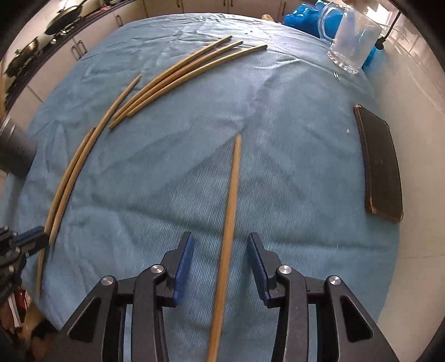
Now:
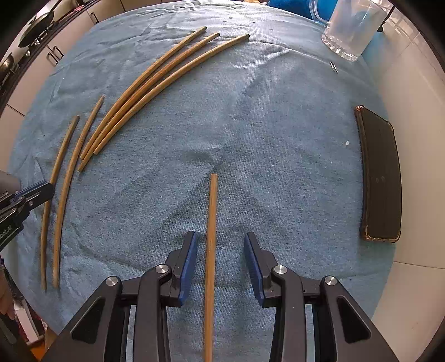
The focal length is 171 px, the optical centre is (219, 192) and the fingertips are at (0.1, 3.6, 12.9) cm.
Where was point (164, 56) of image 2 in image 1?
[197, 52]
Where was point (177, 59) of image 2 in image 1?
[208, 56]
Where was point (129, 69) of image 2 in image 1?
[165, 59]
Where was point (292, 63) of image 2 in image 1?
[301, 69]
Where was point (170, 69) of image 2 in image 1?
[202, 62]
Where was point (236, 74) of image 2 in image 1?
[256, 72]
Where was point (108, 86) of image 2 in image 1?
[145, 68]
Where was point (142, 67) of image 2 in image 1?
[177, 58]
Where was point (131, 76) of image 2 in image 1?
[167, 63]
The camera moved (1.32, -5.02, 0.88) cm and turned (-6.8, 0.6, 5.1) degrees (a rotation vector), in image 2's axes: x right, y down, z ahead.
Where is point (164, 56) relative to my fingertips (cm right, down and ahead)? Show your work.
Same point in image 1: (197, 52)
Lens distortion: too large to triangulate
Depth by eye ≈ 13.5 cm
Right of the camera ≈ -6.0 cm
Down from the camera ≈ -14.8 cm
From the fingertips = (right, down, depth) - fingertips = (-6.0, -14.8, 13.5) - (0.1, 3.6, 12.9) = (-6.1, -18.4, 0.6) cm
Between the fingers? no
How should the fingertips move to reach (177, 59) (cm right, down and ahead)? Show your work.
Same point in image 1: (208, 56)
Lens distortion: too large to triangulate
Depth by eye ≈ 13.8 cm
Right of the camera ≈ -4.5 cm
Down from the camera ≈ -14.2 cm
From the fingertips = (right, down, depth) - fingertips = (-4.5, -14.2, 13.8) - (0.1, 3.6, 12.9) = (-4.6, -17.8, 0.9) cm
Between the fingers? no
